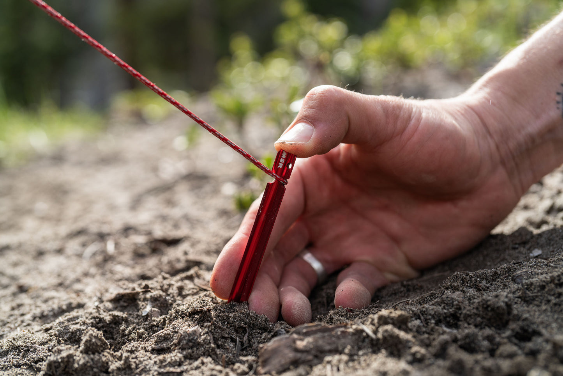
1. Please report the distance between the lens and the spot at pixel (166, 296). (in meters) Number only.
0.253
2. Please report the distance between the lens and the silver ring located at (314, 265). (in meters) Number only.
0.277
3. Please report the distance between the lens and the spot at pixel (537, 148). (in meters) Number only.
0.286
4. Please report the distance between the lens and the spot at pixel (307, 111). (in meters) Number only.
0.228
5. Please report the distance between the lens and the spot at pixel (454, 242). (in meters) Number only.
0.280
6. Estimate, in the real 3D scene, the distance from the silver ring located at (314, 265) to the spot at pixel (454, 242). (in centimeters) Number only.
7.7
